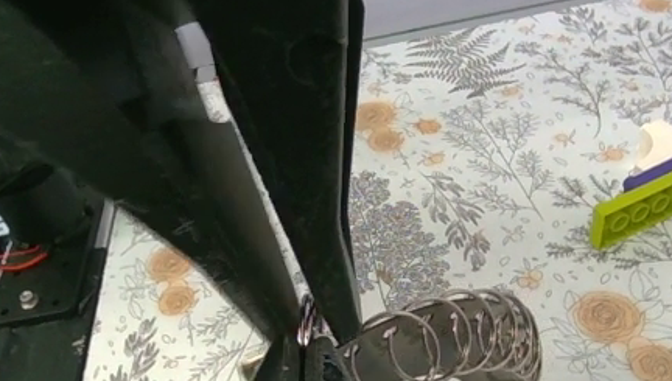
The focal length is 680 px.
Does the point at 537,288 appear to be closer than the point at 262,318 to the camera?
No

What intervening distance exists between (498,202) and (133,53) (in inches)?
16.45

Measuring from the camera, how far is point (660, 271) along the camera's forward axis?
0.426 m

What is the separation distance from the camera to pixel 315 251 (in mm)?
128

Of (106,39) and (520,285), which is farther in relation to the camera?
(520,285)

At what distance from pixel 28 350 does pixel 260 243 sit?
15.04 inches

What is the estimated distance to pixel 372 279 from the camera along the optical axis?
459 mm

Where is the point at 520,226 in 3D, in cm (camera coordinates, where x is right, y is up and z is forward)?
(12.8, -2.6, 47.5)

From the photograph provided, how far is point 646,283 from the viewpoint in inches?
16.55

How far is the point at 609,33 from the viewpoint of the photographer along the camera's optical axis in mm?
648

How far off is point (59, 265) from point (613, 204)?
39.9 centimetres

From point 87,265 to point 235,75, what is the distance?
45.4cm

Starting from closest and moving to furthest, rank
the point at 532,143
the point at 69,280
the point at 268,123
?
the point at 268,123
the point at 69,280
the point at 532,143

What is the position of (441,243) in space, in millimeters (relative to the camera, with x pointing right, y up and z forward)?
(73, -38, 473)

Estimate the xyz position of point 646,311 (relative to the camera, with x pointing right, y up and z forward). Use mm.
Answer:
(186, -73, 404)

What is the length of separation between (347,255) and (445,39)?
575 mm

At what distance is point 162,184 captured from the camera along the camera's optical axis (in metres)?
0.112

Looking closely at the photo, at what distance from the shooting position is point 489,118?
0.575m

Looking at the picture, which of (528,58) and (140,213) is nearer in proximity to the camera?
(140,213)

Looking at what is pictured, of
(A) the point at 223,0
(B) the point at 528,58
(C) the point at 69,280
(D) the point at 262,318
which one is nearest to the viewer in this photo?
(A) the point at 223,0

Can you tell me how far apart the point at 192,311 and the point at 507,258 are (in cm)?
21.9

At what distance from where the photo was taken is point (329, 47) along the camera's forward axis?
9.7 centimetres

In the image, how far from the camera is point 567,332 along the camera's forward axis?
401mm
